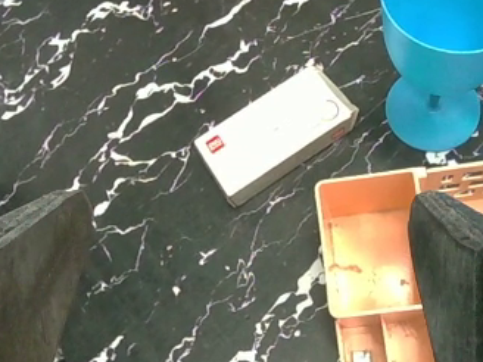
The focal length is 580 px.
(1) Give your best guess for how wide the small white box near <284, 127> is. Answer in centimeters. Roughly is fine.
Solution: 6 centimeters
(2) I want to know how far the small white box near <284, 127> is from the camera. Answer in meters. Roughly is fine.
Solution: 0.44 meters
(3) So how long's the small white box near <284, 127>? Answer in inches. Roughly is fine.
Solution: 5 inches
